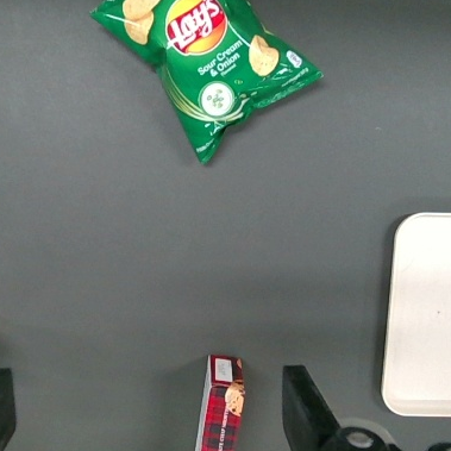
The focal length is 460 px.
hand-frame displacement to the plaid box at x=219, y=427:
6 centimeters to the right; 23 centimeters down; 32 centimeters forward
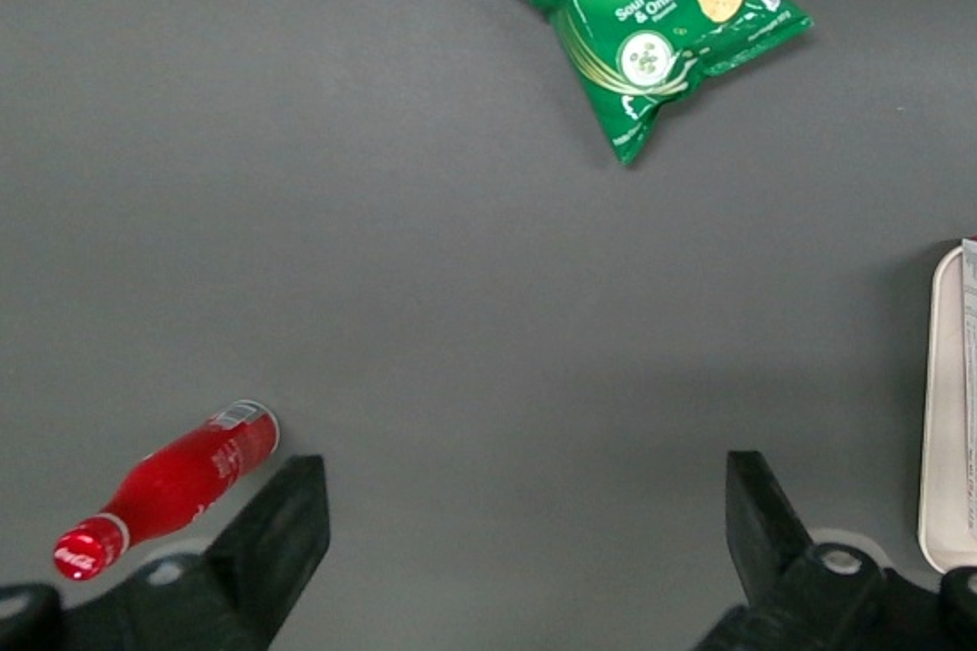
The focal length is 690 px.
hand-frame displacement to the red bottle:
23 centimeters to the left; 14 centimeters down; 24 centimeters forward
